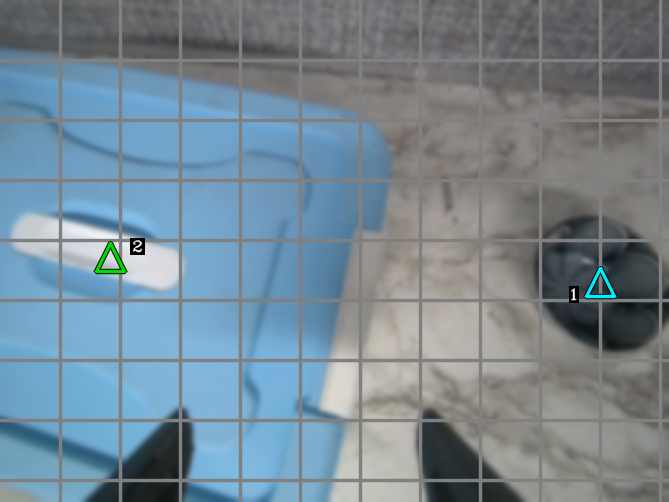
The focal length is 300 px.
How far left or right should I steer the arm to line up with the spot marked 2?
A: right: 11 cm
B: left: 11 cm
B
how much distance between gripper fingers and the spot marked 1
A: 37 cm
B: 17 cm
A
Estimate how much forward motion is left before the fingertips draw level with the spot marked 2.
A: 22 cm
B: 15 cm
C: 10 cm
C
